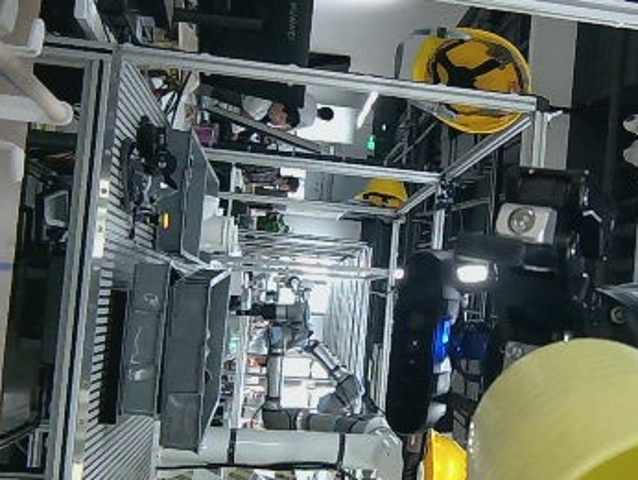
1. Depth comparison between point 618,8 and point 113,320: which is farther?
Point 113,320.
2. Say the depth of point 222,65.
1.82 m.
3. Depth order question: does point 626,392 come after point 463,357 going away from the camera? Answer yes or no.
No.
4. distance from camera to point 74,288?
1.78 m.
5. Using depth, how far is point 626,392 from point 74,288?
1.72 m.
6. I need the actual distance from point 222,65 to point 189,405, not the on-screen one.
0.76 m.
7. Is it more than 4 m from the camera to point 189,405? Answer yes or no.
No.
